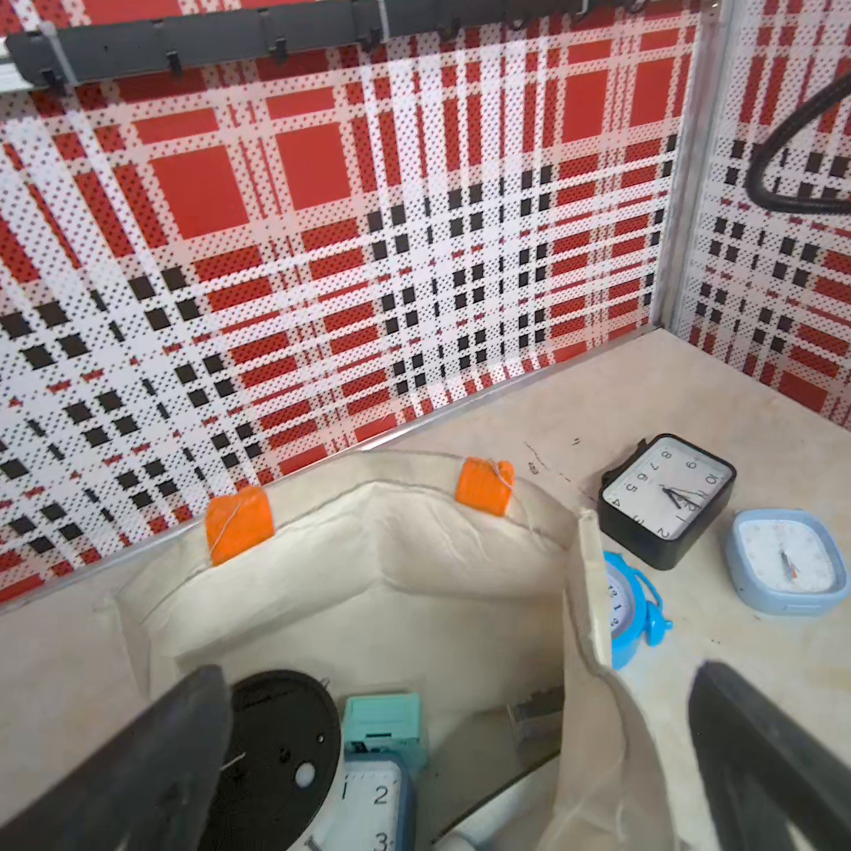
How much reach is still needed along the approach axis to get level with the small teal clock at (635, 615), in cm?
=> ~24.6 cm
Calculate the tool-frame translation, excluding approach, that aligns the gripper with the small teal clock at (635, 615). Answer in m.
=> right: 0.161 m and down: 0.252 m
